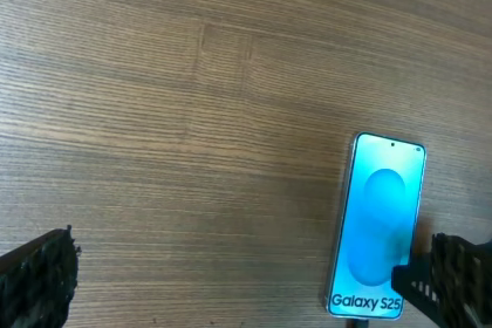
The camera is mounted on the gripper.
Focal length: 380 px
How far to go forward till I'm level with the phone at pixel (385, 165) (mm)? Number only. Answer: 191
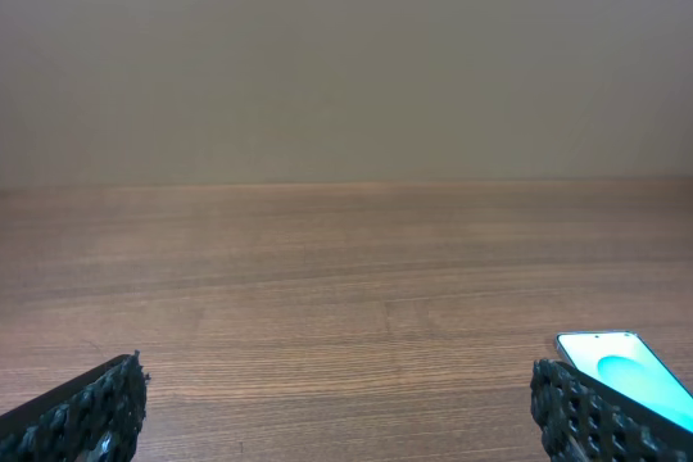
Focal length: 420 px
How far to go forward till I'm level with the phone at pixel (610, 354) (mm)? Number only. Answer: 177
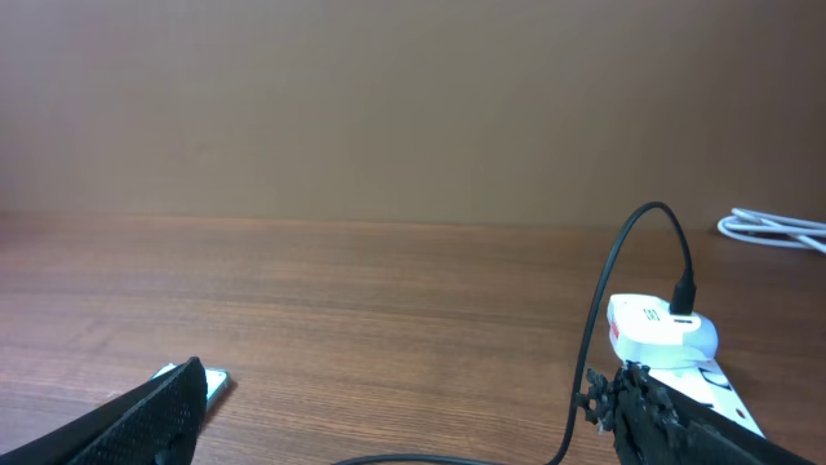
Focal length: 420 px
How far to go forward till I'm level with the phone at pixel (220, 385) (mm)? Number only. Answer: 185
